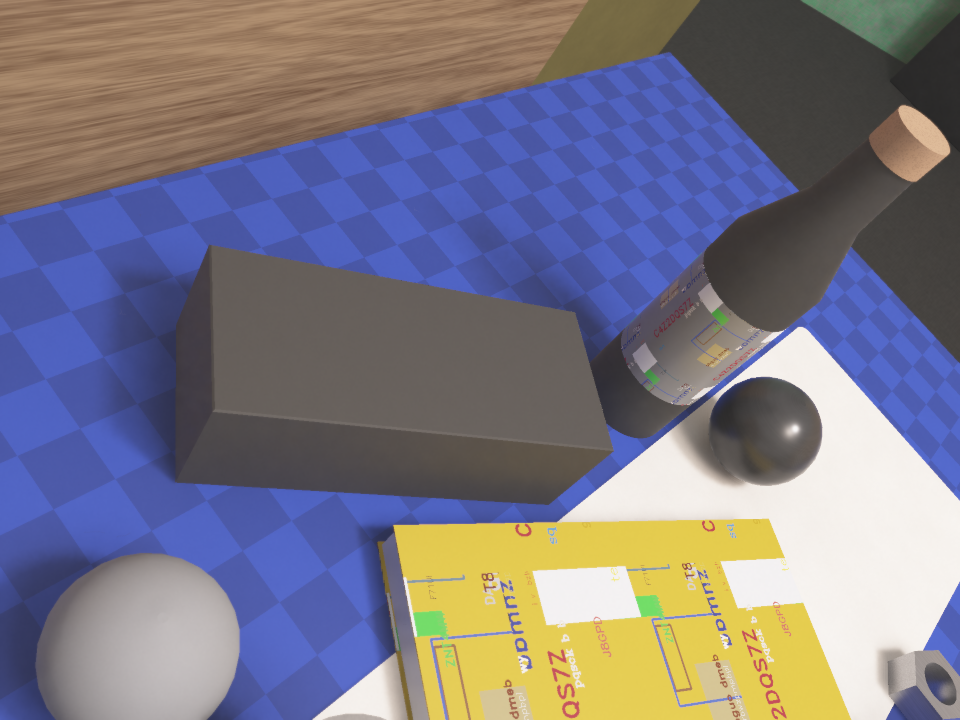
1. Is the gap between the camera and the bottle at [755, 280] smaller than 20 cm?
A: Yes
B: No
B: No
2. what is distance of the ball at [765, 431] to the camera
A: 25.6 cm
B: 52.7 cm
B: 52.7 cm
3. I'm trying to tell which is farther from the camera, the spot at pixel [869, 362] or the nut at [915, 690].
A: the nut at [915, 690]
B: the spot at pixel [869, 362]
B: the spot at pixel [869, 362]
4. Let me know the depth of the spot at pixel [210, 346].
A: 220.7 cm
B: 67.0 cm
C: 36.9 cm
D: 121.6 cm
C: 36.9 cm
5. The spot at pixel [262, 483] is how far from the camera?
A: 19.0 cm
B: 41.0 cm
B: 41.0 cm
